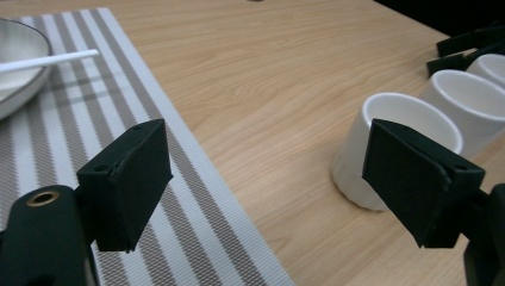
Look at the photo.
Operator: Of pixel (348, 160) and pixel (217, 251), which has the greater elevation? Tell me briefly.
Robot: It's pixel (348, 160).
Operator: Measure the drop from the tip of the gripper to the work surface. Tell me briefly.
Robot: The drop is 9.5 cm.
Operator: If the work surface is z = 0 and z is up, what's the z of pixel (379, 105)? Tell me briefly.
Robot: Its height is 6.2 cm.
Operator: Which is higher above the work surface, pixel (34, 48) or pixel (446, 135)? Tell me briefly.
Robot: It's pixel (446, 135).
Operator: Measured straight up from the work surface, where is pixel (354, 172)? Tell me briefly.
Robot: It's 3.0 cm up.
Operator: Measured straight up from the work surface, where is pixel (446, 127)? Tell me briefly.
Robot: Its height is 6.7 cm.
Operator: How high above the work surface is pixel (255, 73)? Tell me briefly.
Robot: It's 0.0 cm up.
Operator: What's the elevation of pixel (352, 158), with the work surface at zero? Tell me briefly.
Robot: It's 3.7 cm up.
